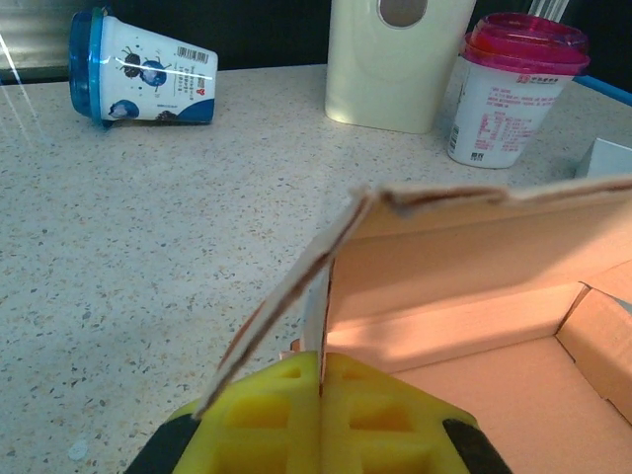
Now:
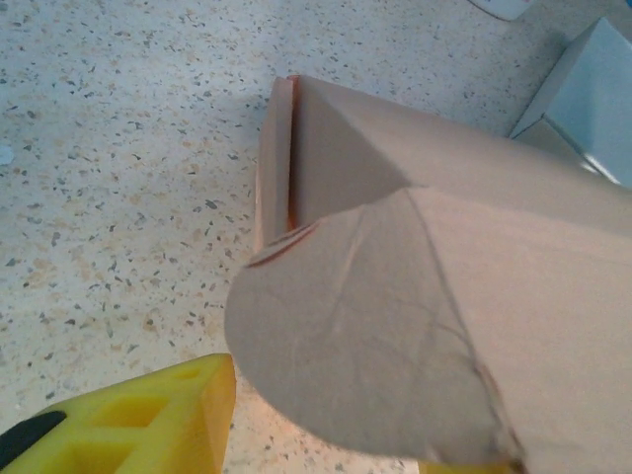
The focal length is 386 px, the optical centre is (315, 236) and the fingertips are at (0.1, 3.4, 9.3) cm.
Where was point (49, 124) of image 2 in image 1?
[116, 408]
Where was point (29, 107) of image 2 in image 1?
[101, 396]
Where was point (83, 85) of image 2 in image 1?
[142, 362]
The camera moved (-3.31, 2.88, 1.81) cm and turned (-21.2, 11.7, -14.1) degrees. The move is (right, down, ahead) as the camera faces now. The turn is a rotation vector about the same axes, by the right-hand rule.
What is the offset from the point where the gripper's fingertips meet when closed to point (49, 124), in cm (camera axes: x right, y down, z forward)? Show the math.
In image 1: (116, 408)
Lens distortion: small
Without the rotation = (116, 408) rotated by (21.2, -11.7, 14.1) degrees = (0, 203)
Parallax in y = 203 - 124 = 79 px
Pixels from centre = 203 - 236 = -33 px
Depth = (focal length * move down - pixels from centre * move ahead) / parallax = (386 * 2.88 - (-33) * 1.81) / 79 = (1111.68 - (-59.73)) / 79 = 1171.41 / 79 = 14.8 cm
Right of the camera: about -10.4 cm
Down from the camera: about -4.3 cm
Offset = (right, down, depth) - fingertips = (-10.4, -4.3, 14.8) - (0.1, 3.4, 9.3) = (-10.5, -7.7, 5.5) cm
Between the fingers? no
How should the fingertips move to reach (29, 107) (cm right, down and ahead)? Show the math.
In image 1: (101, 396)
Lens distortion: small
Without the rotation = (101, 396) rotated by (21.2, -11.7, 14.1) degrees = (-18, 187)
Parallax in y = 187 - 107 = 80 px
Pixels from centre = 187 - 236 = -49 px
Depth = (focal length * move down - pixels from centre * move ahead) / parallax = (386 * 2.88 - (-49) * 1.81) / 80 = (1111.68 - (-88.69)) / 80 = 1200.37 / 80 = 15.0 cm
Right of the camera: about -11.3 cm
Down from the camera: about -5.1 cm
Offset = (right, down, depth) - fingertips = (-11.3, -5.1, 15.0) - (0.1, 3.4, 9.3) = (-11.4, -8.5, 5.7) cm
Between the fingers? no
